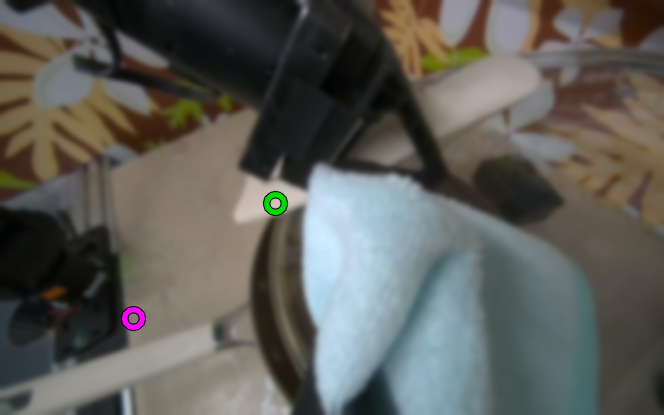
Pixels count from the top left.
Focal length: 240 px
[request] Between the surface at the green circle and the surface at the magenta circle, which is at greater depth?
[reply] surface at the magenta circle
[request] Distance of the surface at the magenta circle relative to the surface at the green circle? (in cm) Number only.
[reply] 35.8
